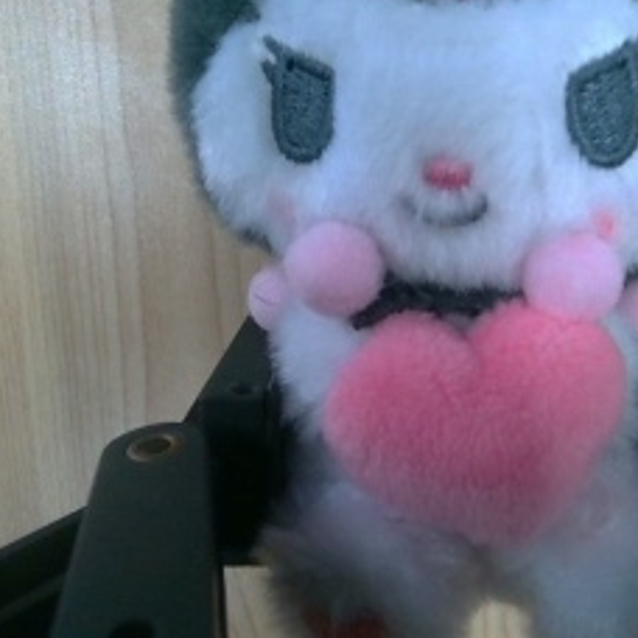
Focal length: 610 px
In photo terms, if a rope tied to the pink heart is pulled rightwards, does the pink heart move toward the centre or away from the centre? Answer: away from the centre
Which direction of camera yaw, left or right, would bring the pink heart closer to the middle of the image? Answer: right
